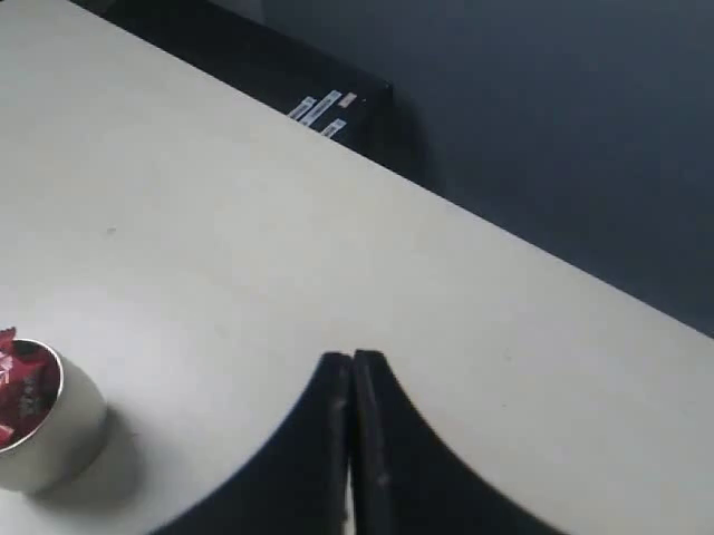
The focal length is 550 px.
sensor-to-spot at pixel x=581, y=411 distance: 0.362 m
range to the small rounded steel cup: 0.280 m
farther one between the spot at pixel x=262, y=290 and the spot at pixel x=193, y=39: the spot at pixel x=193, y=39
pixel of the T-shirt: not visible
